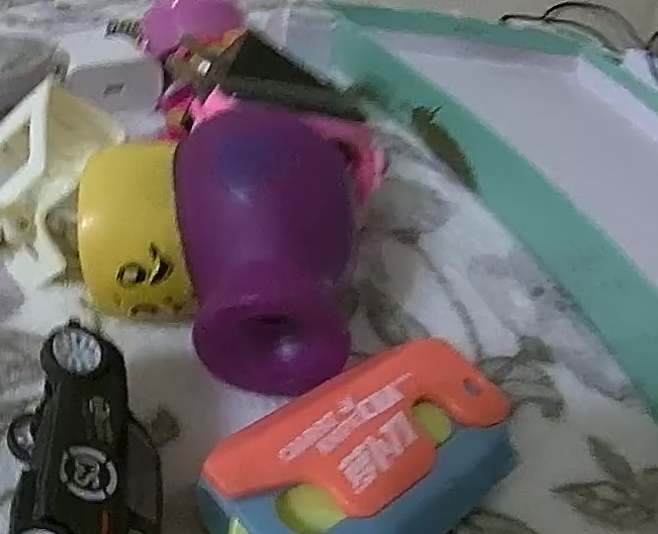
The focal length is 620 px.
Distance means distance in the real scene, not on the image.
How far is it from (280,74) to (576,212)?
0.106 meters

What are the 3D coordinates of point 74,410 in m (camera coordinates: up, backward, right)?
(-0.024, -0.099, -0.044)

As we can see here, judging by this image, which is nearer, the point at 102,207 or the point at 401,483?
the point at 401,483

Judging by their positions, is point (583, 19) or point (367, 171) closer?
point (367, 171)

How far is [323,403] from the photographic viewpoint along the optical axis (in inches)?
4.90

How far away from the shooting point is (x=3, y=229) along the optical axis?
0.151 meters

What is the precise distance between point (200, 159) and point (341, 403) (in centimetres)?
6.2

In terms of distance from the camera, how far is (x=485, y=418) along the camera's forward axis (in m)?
0.134

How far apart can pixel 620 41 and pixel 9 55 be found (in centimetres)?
68.1

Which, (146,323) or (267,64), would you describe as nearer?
(146,323)

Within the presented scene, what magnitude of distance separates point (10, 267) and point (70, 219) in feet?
0.091

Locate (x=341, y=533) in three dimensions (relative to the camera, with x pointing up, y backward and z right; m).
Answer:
(-0.047, -0.105, 0.004)

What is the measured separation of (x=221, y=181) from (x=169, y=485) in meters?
0.067

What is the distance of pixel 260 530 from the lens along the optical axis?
0.101 metres

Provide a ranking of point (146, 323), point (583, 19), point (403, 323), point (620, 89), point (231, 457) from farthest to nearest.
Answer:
point (583, 19), point (620, 89), point (403, 323), point (146, 323), point (231, 457)

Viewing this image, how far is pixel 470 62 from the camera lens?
40.1cm

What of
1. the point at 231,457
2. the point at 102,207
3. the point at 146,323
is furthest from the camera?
the point at 146,323

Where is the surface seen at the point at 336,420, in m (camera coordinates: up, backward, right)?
(-0.030, -0.121, 0.002)

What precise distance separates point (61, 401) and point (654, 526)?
152 mm

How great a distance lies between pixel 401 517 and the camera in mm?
111

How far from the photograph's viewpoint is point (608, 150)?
34.0cm

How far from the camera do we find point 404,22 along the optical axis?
375mm

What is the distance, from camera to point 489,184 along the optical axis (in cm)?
24.2
